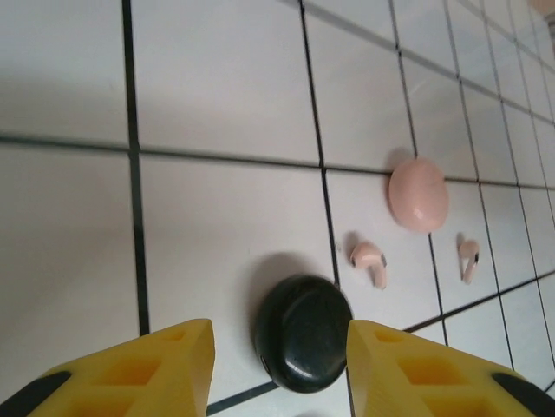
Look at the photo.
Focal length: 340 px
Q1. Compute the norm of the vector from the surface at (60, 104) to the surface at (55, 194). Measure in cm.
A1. 3.1 cm

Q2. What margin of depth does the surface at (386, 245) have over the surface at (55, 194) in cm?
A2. 10.1 cm

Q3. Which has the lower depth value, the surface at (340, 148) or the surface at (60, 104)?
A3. the surface at (60, 104)

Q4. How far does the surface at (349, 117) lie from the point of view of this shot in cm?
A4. 21.2 cm

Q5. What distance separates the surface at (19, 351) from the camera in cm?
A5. 10.0 cm

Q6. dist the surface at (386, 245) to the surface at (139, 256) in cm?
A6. 14.8 cm

